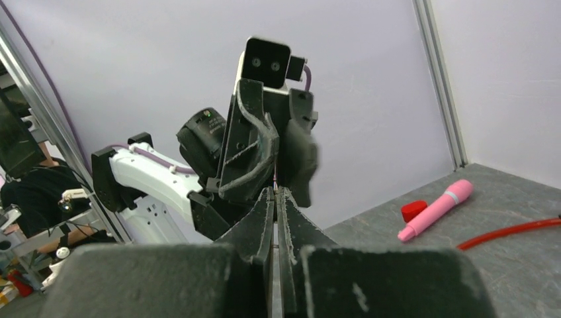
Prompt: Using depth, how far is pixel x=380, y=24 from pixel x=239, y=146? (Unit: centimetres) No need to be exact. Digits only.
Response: 73

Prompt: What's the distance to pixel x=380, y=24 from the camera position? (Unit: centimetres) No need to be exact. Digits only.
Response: 78

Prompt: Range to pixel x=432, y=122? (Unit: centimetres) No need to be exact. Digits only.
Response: 86

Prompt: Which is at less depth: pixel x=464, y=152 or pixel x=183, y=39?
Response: pixel x=183, y=39

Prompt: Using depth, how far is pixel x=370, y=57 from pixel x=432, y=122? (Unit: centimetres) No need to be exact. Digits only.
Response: 28

